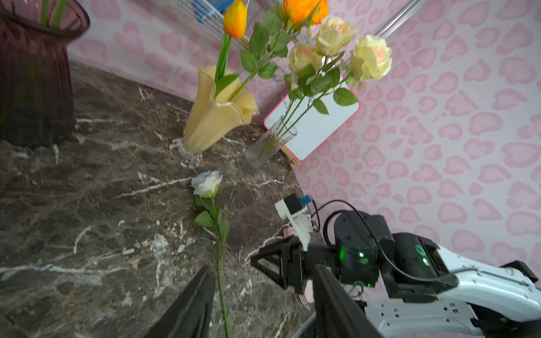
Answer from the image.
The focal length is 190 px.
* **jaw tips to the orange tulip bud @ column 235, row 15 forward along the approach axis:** 27.6 cm
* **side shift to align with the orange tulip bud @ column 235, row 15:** left by 4.1 cm
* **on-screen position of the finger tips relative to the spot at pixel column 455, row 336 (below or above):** above
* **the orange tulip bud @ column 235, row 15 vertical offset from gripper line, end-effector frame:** up by 14.9 cm
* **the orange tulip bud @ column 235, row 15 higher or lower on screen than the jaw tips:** higher
